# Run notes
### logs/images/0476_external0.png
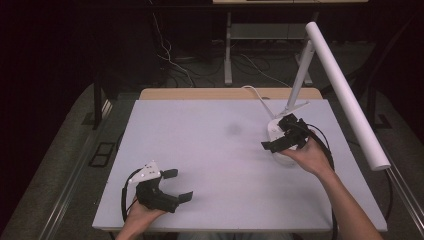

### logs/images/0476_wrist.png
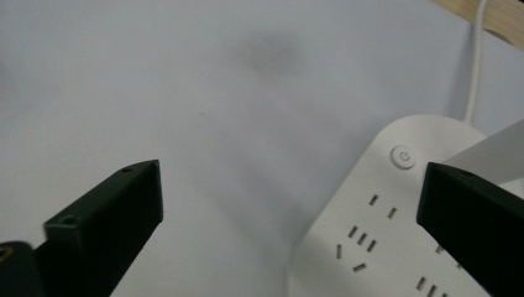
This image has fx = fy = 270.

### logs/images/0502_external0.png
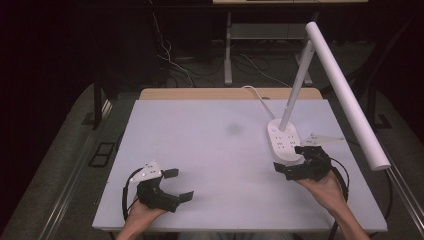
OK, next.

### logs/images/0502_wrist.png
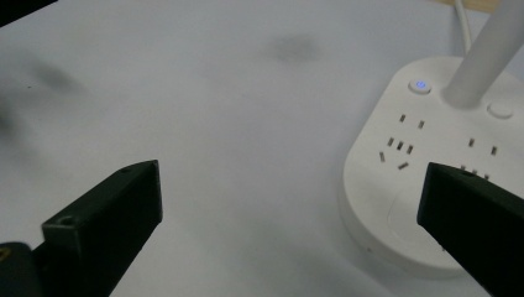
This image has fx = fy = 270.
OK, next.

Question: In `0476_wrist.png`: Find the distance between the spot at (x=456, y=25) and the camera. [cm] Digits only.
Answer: 25.6

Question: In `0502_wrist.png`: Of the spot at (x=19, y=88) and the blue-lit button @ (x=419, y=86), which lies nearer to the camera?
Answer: blue-lit button @ (x=419, y=86)

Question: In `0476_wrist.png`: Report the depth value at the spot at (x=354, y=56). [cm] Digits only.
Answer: 24.3

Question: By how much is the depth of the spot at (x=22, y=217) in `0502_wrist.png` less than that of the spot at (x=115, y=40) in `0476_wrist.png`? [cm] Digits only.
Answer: 3.4

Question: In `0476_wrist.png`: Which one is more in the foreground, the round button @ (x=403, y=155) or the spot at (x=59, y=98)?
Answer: round button @ (x=403, y=155)

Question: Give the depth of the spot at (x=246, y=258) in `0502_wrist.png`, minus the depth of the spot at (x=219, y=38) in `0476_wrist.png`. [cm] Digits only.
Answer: -7.4

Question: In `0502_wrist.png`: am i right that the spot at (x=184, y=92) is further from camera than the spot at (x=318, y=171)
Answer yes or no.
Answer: Yes

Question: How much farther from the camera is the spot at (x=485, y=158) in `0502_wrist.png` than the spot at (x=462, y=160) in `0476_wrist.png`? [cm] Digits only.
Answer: 2.4

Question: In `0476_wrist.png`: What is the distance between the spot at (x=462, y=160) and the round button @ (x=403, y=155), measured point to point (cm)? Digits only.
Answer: 3.6

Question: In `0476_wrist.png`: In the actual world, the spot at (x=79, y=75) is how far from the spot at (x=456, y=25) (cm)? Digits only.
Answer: 35.5

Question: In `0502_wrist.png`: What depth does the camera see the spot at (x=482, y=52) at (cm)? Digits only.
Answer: 16.2

